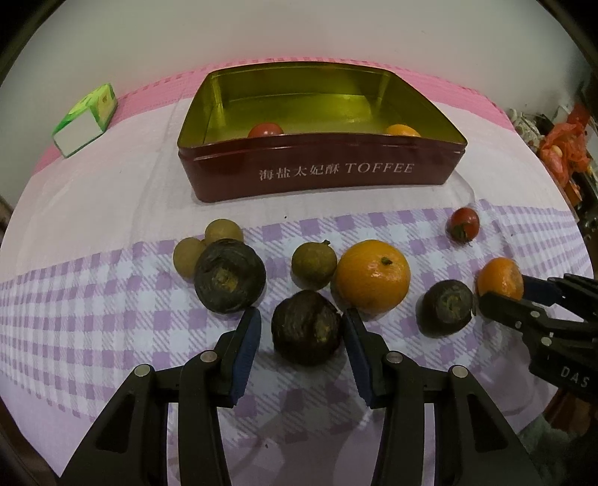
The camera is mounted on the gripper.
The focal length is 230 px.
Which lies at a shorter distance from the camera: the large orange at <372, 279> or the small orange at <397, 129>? the large orange
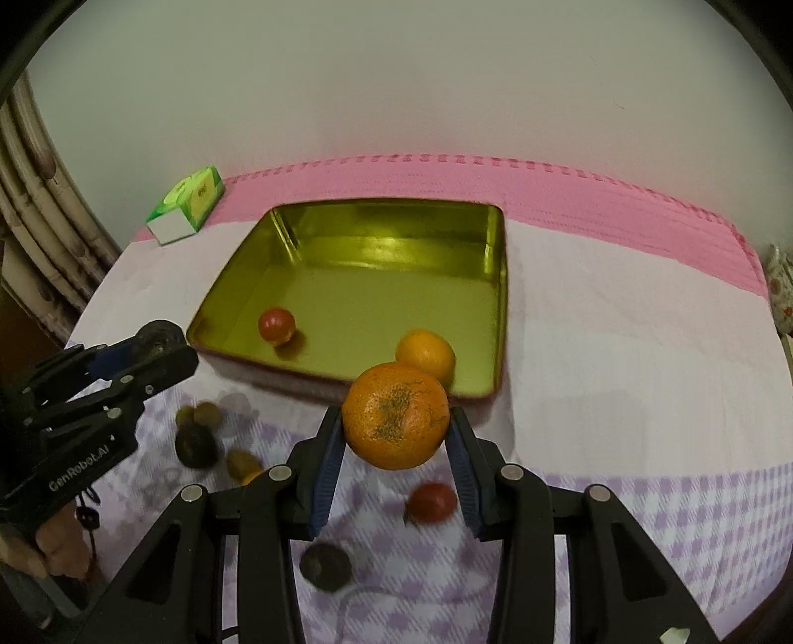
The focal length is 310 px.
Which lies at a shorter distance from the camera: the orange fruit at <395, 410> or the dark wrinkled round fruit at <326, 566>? the orange fruit
